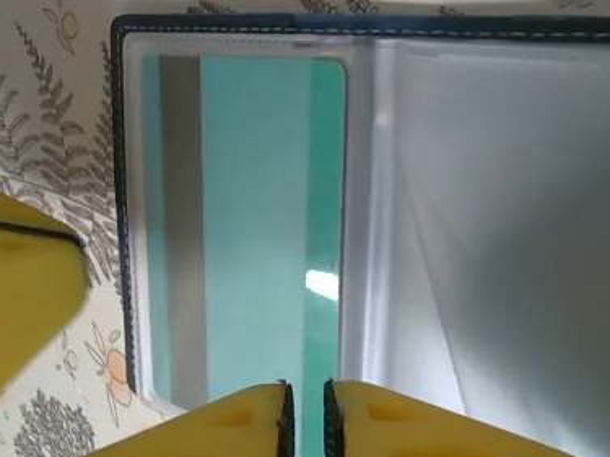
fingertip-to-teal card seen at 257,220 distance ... 49mm.
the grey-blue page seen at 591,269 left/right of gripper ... Right.
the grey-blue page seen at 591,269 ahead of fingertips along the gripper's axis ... 11mm.
